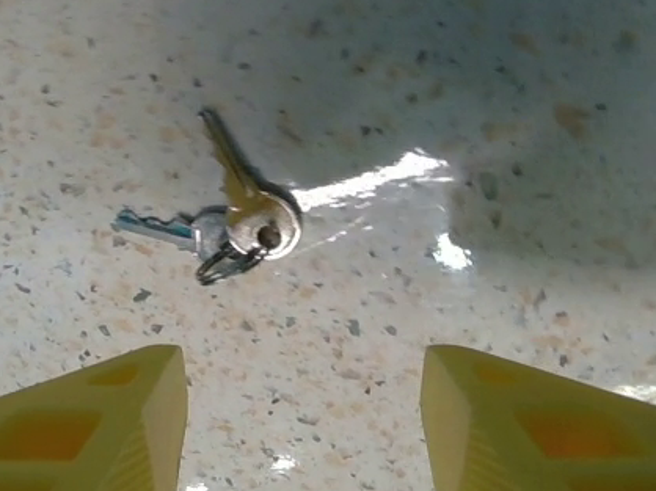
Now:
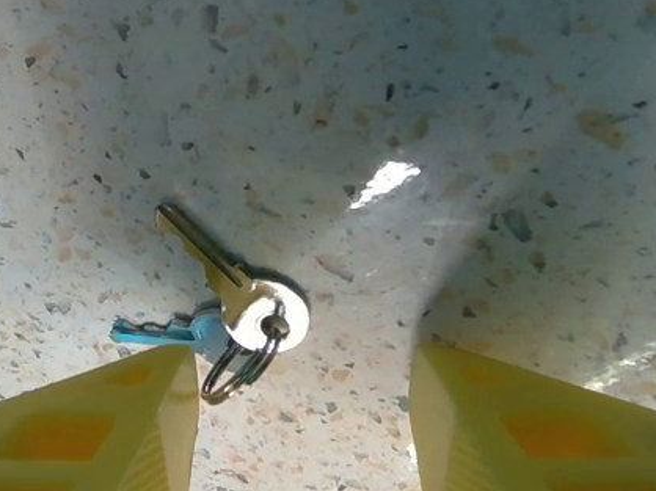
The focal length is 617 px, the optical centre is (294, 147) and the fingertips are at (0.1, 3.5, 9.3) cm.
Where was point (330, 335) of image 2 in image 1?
[310, 255]
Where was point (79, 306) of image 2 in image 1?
[92, 191]
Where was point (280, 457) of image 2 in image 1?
[229, 363]
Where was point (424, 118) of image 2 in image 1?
[441, 84]
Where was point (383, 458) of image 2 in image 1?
[320, 376]
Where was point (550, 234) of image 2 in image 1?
[510, 197]
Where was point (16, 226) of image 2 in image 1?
[61, 106]
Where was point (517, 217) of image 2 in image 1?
[489, 178]
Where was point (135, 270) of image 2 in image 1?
[157, 166]
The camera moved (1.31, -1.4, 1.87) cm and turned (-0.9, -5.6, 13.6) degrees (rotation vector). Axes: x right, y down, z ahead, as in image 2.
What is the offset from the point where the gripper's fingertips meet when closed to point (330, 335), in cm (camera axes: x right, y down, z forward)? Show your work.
Match in image 1: (310, 255)
Lens distortion: small
Corrected for the turn = (310, 255) rotated by (0.9, 5.6, -13.6) degrees = (394, 232)
Parallax in y = 232 - 335 = -103 px
Pixels from centre = 232 - 147 = 85 px
Depth = (focal length × move down - pixels from centre × move ahead) / parallax = (617 × (-1.4) - 85 × 1.87) / (-103) = (-863.8 - 158.95) / (-103) = -1022.75 / (-103) = 9.9 cm
Right of the camera = (x - centre x) × depth / focal length = (330 - 294) × 9.9 / 617 = 0.6 cm
Down from the camera = (y - centre y) × depth / focal length = (335 - 147) × 9.9 / 617 = 3.0 cm
Offset = (right, down, depth) - fingertips = (0.6, 3.0, 9.9) - (0.1, 3.5, 9.3) = (0.5, -0.5, 0.6) cm
Between the fingers? maybe
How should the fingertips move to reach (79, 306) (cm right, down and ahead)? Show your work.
Match in image 1: (92, 191)
Lens distortion: small
Corrected for the turn = (92, 191) rotated by (0.9, 5.6, -13.6) degrees = (171, 218)
Parallax in x = 171 - 79 = 92 px
Pixels from centre = 171 - 294 = -123 px
Depth = (focal length × move right - pixels from centre × move ahead) / parallax = (617 × 1.31 - (-123) × 1.87) / 92 = (808.27 - (-230.01)) / 92 = 1038.28 / 92 = 11.3 cm
Right of the camera = (x - centre x) × depth / focal length = (79 - 294) × 11.3 / 617 = -3.9 cm
Down from the camera = (y - centre y) × depth / focal length = (306 - 147) × 11.3 / 617 = 2.9 cm
Offset = (right, down, depth) - fingertips = (-3.9, 2.9, 11.3) - (0.1, 3.5, 9.3) = (-4.0, -0.6, 2.0) cm
Between the fingers? no
